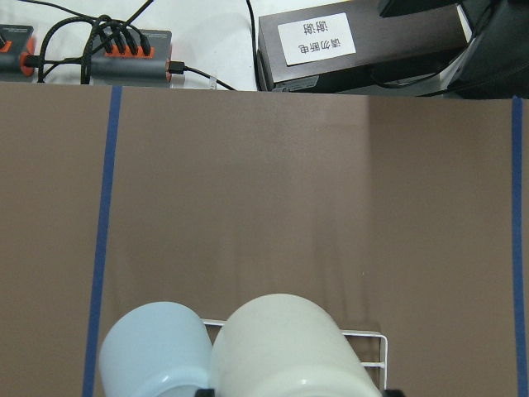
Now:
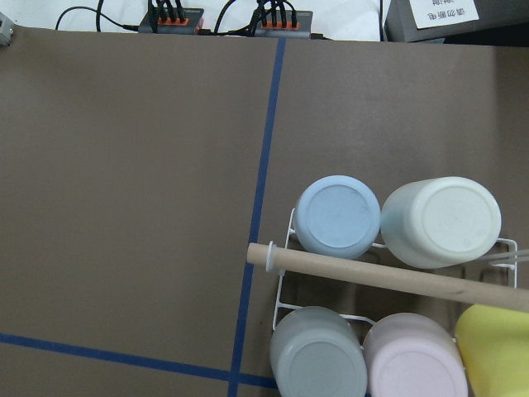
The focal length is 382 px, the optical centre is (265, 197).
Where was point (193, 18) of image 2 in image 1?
[18, 41]
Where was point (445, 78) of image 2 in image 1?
[314, 137]
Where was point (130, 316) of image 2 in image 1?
out of view
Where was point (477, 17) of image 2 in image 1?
[353, 50]
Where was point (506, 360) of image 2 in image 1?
out of view
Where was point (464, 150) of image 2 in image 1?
[335, 226]
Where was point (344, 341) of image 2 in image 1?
out of view
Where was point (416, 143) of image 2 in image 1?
[281, 220]
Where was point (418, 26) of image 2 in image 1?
[288, 61]
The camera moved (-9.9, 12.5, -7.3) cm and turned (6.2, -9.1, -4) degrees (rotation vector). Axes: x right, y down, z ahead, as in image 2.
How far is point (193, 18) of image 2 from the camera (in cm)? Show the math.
Match in image 1: (18, 41)
Lens distortion: small
With the camera's turn undone = (18, 41) rotated by (-6.2, 9.1, 4) degrees = (112, 85)
Shift in x = 112 − 193 = -81 px
Pixels from centre = 112 − 265 = -153 px
Depth = (focal length × move right − pixels from centre × move ahead) / shift = (382 × (-9.9) − (-153) × (-7.3)) / (-81) = (-3781.8 − 1116.9) / (-81) = -4898.7 / (-81) = 60.5 cm
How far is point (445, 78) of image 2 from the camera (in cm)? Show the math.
Match in image 1: (314, 137)
Lens distortion: small
With the camera's turn undone = (314, 137) rotated by (-6.2, 9.1, 4) degrees = (379, 183)
Shift in y = 183 − 78 = 105 px
Pixels from centre = 183 − 197 = -14 px
Depth = (focal length × move down − pixels from centre × move ahead) / shift = (382 × 12.5 − (-14) × (-7.3)) / 105 = (4775 − 102.2) / 105 = 4672.8 / 105 = 44.5 cm
